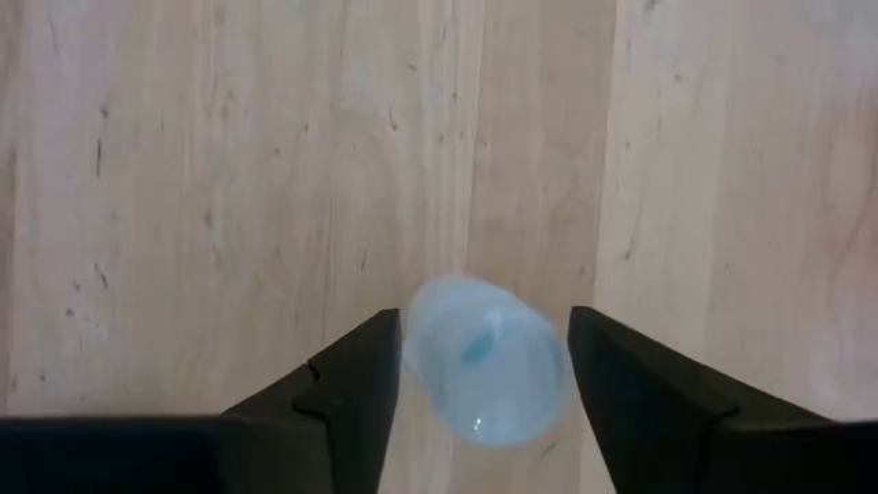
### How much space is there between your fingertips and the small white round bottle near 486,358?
0.8 cm

